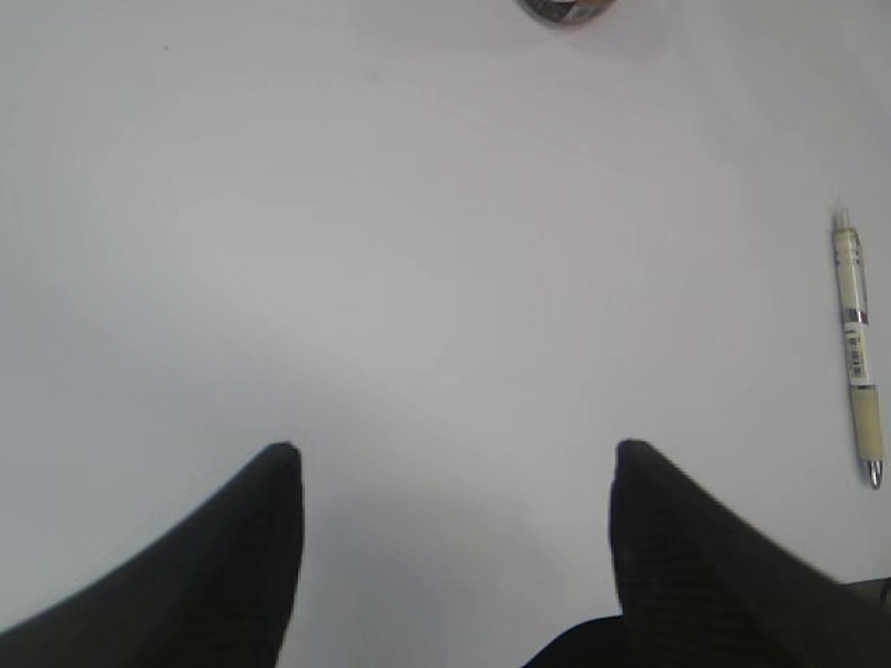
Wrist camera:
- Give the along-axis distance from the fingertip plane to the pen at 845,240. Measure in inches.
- Estimated 9.7 inches.
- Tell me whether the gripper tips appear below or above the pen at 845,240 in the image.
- The gripper tips appear below the pen at 845,240 in the image.
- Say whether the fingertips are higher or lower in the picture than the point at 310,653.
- In the picture, the fingertips appear higher than the point at 310,653.
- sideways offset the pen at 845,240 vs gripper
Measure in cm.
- That's 20.2 centimeters right.
